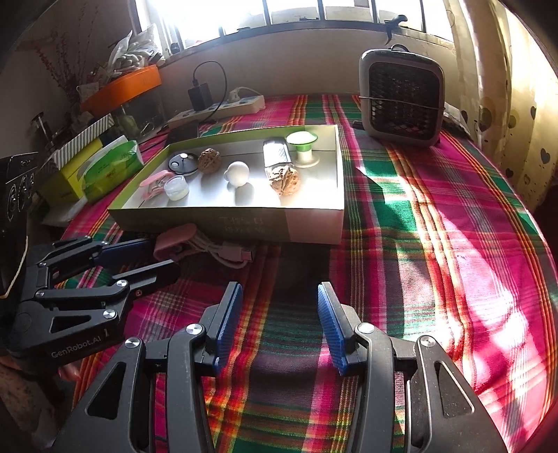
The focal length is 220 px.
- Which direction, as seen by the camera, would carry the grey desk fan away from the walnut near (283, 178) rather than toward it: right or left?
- right
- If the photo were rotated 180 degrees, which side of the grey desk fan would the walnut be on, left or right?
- right
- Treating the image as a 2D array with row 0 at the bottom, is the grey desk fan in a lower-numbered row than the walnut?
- no
